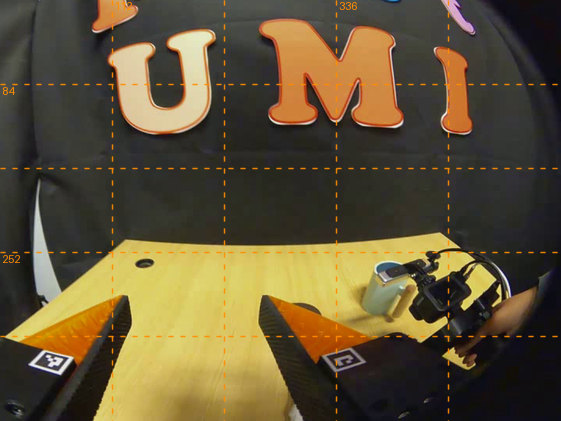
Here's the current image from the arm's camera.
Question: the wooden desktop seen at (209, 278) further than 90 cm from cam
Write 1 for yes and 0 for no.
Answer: 0

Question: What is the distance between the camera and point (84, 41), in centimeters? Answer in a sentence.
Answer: In this image, the depth of point (84, 41) is roughly 39.8 cm.

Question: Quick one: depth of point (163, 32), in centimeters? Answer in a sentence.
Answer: Seen from the camera, point (163, 32) lies at a depth of 43.5 cm.

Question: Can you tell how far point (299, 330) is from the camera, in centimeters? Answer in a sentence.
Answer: The picture puts point (299, 330) at a depth of 11.0 cm.

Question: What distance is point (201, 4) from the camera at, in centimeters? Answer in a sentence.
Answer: The range from the camera to point (201, 4) is 41.5 cm.

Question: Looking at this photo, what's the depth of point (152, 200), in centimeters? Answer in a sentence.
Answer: The estimated depth of point (152, 200) from the camera is 61.4 cm.

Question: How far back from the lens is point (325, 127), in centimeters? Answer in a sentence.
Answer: Measured from the camera, point (325, 127) is 56.9 cm away.

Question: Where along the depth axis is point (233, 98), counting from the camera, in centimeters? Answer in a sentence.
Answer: The range from the camera to point (233, 98) is 53.0 cm.

